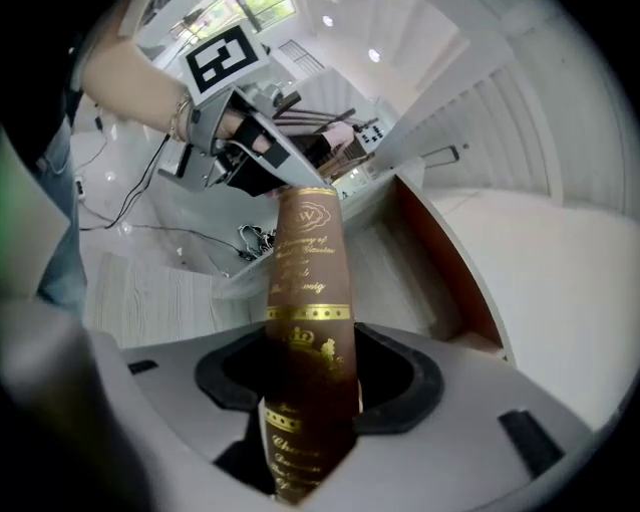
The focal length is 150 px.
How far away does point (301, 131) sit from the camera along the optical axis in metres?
3.074

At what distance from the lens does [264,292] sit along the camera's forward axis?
45.5cm

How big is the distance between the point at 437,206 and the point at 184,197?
2.658 metres

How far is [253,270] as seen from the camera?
0.331m

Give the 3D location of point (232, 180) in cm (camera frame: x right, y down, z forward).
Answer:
(-10.8, -9.2, 15.8)

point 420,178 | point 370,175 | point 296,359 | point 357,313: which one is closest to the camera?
point 296,359

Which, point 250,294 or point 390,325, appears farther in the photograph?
point 250,294

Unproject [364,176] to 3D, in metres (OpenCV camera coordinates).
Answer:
(1.765, -3.134, 5.397)

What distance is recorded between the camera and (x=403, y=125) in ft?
6.076

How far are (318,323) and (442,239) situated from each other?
214mm

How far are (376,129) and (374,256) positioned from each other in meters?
8.891

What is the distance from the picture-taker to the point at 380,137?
645.9 cm

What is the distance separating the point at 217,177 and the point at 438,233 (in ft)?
0.940

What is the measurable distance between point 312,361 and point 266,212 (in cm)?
176.8

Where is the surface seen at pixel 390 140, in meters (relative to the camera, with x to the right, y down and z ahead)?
(1.503, -2.436, 2.535)

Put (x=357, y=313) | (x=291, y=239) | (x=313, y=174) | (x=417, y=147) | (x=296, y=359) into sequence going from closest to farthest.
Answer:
(x=296, y=359) < (x=291, y=239) < (x=313, y=174) < (x=357, y=313) < (x=417, y=147)

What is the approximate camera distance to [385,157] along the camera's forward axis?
3328mm

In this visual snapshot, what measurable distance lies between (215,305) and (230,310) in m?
0.052

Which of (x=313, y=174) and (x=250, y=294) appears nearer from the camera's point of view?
(x=313, y=174)

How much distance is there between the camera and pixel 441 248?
0.198 metres

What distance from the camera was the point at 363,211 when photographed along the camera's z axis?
0.911 ft

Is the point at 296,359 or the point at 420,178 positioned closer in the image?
the point at 296,359

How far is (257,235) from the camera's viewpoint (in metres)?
1.341
